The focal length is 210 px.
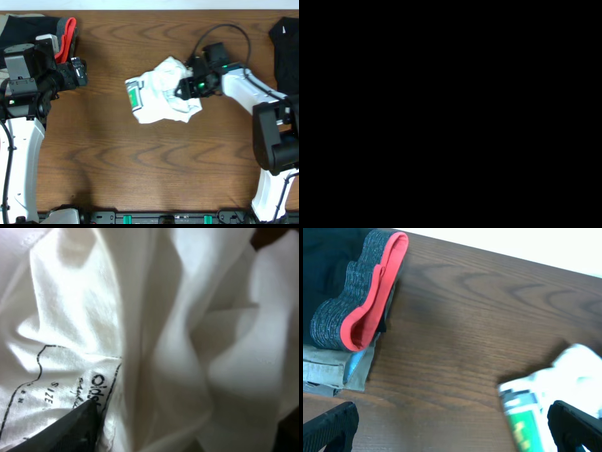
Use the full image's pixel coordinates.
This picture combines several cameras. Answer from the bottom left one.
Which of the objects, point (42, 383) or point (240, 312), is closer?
point (240, 312)

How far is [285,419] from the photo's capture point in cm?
8.8

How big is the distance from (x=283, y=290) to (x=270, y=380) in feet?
0.121

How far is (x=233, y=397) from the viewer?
8.4 centimetres

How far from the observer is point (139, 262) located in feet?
0.350

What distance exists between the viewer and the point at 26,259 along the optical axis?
149mm

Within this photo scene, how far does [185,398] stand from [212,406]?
1.2 cm

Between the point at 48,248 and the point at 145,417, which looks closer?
the point at 145,417

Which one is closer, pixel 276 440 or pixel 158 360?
pixel 276 440

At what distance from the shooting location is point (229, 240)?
0.091m

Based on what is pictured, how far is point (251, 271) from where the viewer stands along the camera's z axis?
8.9 cm

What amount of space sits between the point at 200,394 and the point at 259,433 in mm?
26

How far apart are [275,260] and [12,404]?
14.7 centimetres

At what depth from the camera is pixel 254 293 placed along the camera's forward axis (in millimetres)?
88

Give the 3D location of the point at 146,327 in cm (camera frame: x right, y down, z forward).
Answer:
(-0.1, -0.6, 10.4)

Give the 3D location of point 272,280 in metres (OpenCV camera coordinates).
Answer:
(0.051, -0.025, 0.084)

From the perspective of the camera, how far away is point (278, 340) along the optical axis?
0.263 feet
